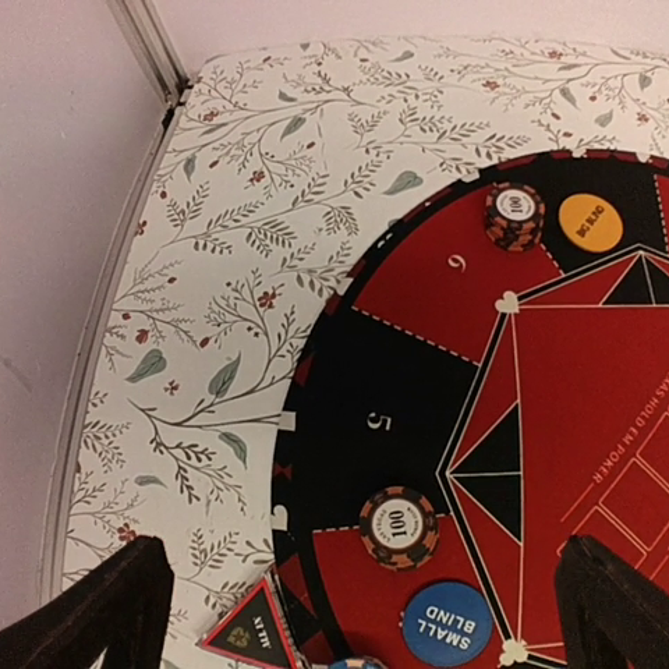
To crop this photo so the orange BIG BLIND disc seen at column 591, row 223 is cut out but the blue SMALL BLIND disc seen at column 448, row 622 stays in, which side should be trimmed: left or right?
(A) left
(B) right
(B) right
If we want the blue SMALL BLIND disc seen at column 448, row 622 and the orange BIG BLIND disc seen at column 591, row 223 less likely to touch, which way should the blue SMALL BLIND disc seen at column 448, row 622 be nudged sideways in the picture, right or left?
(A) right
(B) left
(B) left
